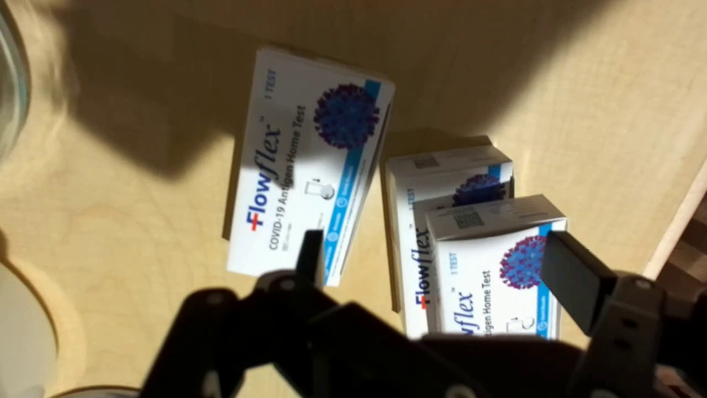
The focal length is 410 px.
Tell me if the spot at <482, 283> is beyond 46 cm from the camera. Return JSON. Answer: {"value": false}
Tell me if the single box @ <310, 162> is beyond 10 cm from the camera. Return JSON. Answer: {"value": true}
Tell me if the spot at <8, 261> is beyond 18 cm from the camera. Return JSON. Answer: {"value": true}
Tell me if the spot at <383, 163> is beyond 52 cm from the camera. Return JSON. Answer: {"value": false}
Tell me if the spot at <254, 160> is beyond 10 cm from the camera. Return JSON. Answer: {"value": true}
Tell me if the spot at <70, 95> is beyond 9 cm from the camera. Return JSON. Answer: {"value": true}
